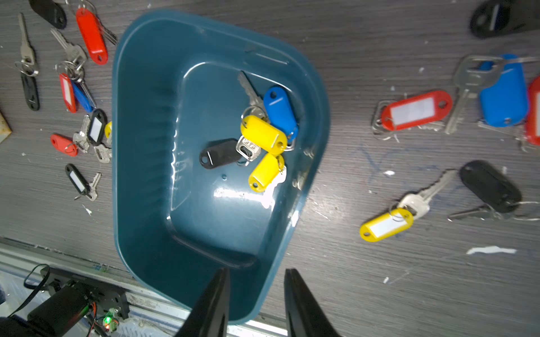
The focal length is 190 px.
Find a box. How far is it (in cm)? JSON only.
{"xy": [204, 218], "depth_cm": 23.9}
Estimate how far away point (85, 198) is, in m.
0.306
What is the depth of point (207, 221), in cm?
23.9
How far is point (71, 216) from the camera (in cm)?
33.0
